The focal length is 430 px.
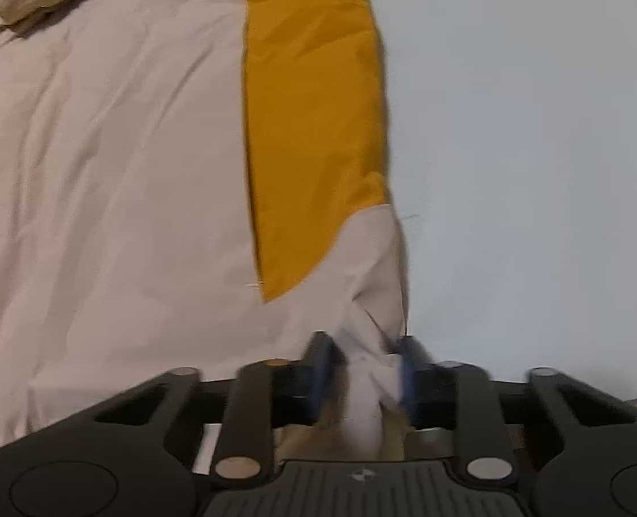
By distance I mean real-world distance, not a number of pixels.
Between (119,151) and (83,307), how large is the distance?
9.7 centimetres

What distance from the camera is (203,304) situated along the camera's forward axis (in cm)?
19.4

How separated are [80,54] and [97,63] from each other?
0.125ft

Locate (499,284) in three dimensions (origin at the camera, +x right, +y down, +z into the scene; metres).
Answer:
(0.077, 0.012, 0.173)

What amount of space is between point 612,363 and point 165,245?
0.721ft

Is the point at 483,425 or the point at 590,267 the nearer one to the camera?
the point at 483,425

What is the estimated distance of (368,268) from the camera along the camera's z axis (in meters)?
0.17

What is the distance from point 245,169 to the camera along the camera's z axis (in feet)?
0.69

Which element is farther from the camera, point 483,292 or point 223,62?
point 223,62

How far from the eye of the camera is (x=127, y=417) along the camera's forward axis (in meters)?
0.08

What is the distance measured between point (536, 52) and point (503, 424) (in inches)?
8.78

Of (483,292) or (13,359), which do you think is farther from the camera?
(13,359)

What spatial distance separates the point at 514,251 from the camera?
0.575 feet

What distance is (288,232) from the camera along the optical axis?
0.627 ft

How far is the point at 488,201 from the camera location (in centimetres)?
18.5

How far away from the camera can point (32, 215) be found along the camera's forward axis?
0.807 ft

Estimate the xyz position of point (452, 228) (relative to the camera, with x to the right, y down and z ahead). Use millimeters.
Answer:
(60, -13, 185)

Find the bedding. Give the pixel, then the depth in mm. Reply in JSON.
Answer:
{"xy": [597, 146], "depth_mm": 179}
